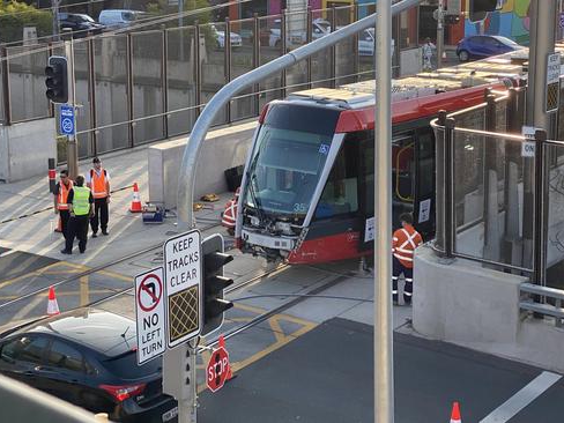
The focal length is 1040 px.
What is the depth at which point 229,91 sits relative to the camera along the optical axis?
1029 centimetres

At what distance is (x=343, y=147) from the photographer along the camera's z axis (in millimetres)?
17388

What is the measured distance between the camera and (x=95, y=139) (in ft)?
90.8

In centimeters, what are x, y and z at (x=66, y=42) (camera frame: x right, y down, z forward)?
(-486, -382, 2346)

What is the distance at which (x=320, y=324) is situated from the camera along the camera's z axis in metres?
15.8

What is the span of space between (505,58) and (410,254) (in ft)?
39.3

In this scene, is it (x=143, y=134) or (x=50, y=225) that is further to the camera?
(x=143, y=134)

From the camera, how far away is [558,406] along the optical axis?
12801 mm

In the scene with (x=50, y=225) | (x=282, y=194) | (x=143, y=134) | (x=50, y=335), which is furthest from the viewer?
(x=143, y=134)

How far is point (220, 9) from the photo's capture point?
67363 mm

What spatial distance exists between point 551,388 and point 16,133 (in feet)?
51.2

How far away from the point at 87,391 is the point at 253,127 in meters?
14.5

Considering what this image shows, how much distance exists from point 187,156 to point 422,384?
18.4 feet

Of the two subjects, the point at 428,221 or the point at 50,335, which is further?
the point at 428,221

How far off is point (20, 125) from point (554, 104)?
1450 centimetres

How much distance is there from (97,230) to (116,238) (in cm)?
50

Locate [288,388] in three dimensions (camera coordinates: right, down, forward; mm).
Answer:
(81, 2262, 13318)

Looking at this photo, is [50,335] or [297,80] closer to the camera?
[50,335]

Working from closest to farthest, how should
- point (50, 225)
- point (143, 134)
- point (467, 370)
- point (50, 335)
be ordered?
1. point (50, 335)
2. point (467, 370)
3. point (50, 225)
4. point (143, 134)

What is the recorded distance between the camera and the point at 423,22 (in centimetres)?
5199

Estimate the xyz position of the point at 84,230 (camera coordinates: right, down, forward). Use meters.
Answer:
(-3.64, 0.35, 19.20)

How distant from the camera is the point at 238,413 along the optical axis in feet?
41.3

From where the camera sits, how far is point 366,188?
1791 centimetres
